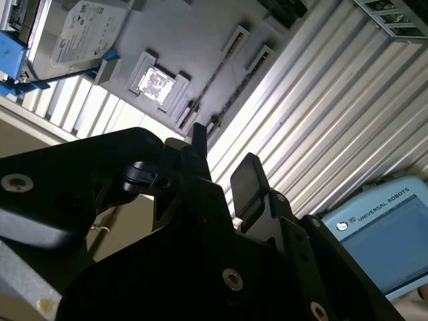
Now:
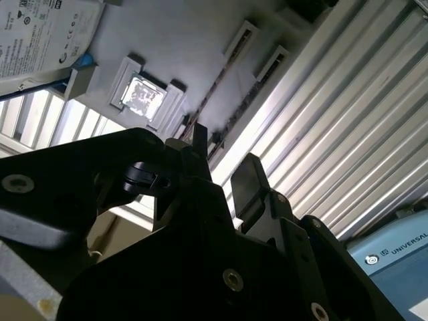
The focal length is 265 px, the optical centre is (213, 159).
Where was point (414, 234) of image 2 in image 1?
[375, 203]
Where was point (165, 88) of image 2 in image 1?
[174, 77]
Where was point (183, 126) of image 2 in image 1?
[188, 108]
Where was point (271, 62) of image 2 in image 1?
[259, 58]
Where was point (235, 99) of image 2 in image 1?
[230, 87]
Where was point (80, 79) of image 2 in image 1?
[107, 68]
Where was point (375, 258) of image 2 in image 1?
[345, 225]
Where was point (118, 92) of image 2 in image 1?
[135, 80]
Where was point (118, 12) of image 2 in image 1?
[139, 16]
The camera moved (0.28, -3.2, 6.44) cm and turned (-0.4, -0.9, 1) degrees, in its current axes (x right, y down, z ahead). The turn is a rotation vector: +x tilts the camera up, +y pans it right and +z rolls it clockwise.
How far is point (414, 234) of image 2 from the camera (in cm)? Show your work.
Match in image 1: (375, 203)
Lens distortion: small
Corrected for the turn = (375, 203) rotated by (0.4, 0.9, -1) degrees = (381, 199)
Disparity in y = 199 - 234 = -35 px
Pixels from centre = 199 - 159 = 40 px
Depth = (focal length × move down - pixels from centre × move ahead) / disparity = (265 × (-3.2) - 40 × 6.44) / (-35) = (-848 - 257.6) / (-35) = -1105.6 / (-35) = 31.6 cm
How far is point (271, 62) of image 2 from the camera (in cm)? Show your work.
Match in image 1: (259, 58)
Lens distortion: small
Corrected for the turn = (259, 58) rotated by (0.4, 0.9, -1) degrees = (262, 55)
Disparity in x = 262 - 271 = -9 px, too small to triangulate
Depth by eye ≈ 24.0 cm
